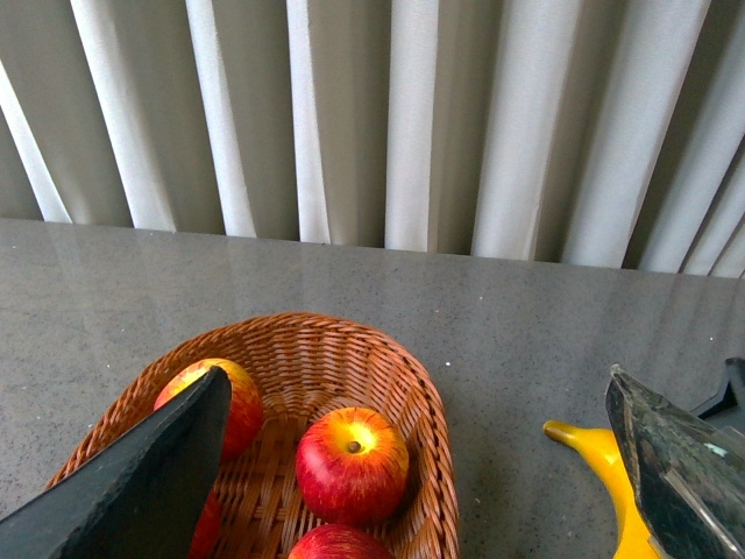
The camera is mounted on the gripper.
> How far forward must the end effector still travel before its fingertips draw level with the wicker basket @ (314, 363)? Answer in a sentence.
In the gripper's forward direction, the gap from the tips to the wicker basket @ (314, 363) measures 252 mm.
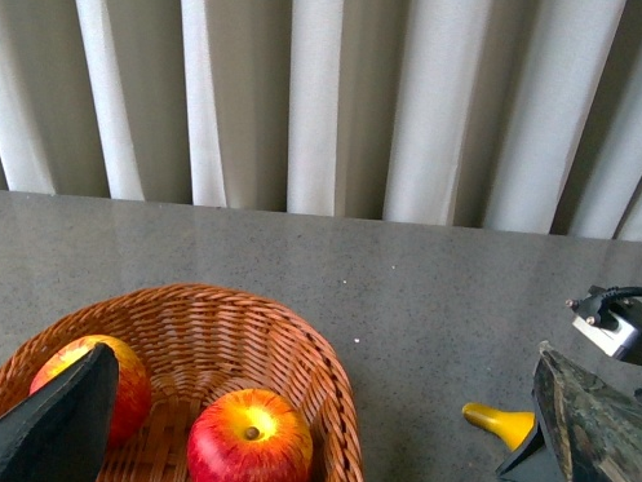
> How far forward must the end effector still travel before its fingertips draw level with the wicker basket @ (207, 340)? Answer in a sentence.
In the gripper's forward direction, the gap from the tips to the wicker basket @ (207, 340) measures 251 mm.
